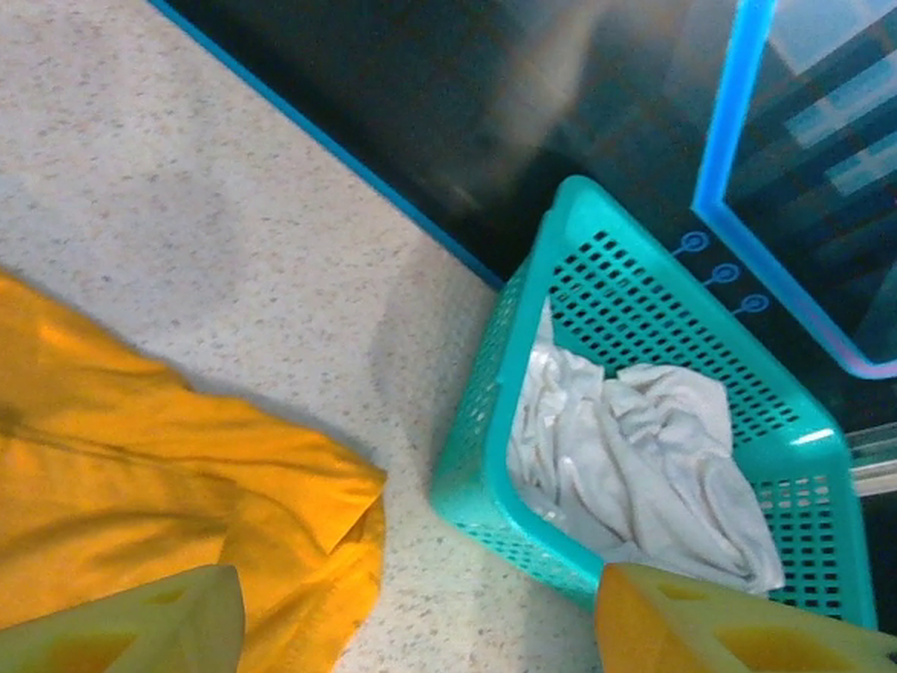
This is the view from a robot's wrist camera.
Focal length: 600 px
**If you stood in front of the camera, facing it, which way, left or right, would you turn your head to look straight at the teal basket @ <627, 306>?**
left

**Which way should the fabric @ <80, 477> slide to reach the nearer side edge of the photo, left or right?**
left

